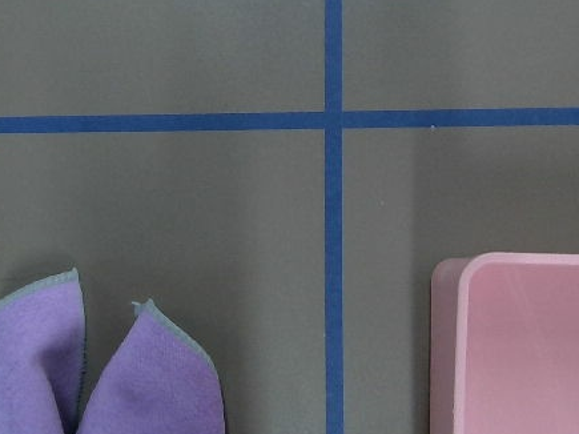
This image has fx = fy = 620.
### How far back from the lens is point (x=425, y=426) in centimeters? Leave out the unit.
35.5

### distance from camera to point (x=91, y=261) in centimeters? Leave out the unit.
36.0

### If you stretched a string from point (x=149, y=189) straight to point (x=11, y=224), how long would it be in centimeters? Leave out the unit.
8.7

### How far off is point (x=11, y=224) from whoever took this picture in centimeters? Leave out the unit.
36.2

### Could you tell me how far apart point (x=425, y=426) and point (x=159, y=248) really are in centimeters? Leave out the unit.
18.3

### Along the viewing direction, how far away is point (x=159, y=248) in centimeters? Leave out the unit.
35.9

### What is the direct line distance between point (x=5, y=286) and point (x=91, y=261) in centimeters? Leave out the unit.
5.4

